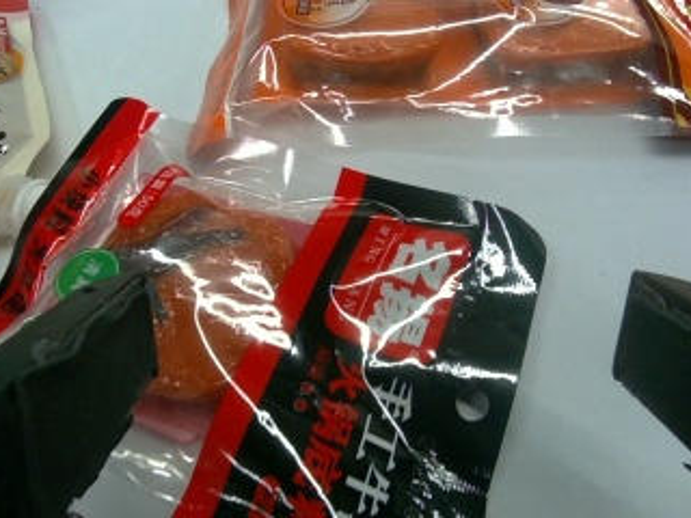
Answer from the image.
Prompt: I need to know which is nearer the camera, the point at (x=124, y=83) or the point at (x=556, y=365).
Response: point at (x=556, y=365)

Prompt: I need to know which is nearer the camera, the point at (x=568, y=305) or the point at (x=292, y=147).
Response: point at (x=568, y=305)

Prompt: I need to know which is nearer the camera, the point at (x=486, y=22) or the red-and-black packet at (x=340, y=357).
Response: red-and-black packet at (x=340, y=357)

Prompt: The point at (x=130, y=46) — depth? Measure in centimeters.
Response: 21.8

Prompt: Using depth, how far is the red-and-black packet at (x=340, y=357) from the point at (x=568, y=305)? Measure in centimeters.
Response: 7.1

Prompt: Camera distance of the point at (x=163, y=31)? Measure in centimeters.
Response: 22.2

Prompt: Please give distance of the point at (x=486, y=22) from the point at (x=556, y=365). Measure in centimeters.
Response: 12.8

